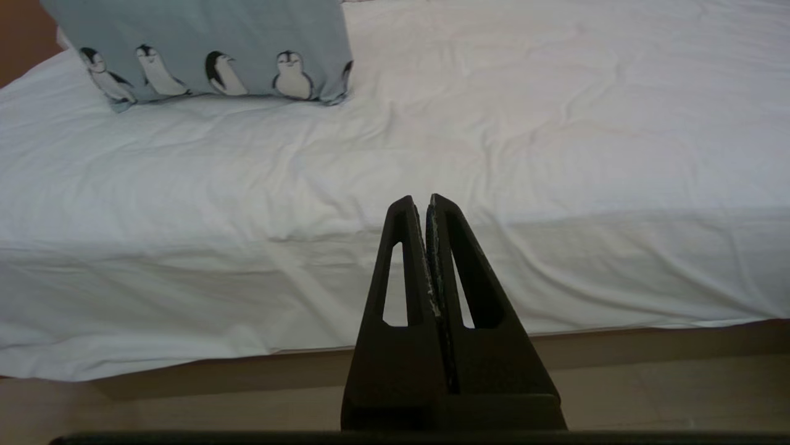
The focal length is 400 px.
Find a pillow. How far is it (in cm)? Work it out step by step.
Location: (204, 36)
Endpoints: (78, 56), (352, 56)
Span in the image = 352 - 78 = 274 px
Real span ~ 46.3 cm
Distance from the camera = focal length * real span / span in the image = 400 * 46.3 / 274 = 67.6 cm
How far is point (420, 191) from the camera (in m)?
0.544
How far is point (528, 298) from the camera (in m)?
0.596
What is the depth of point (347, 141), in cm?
62.8
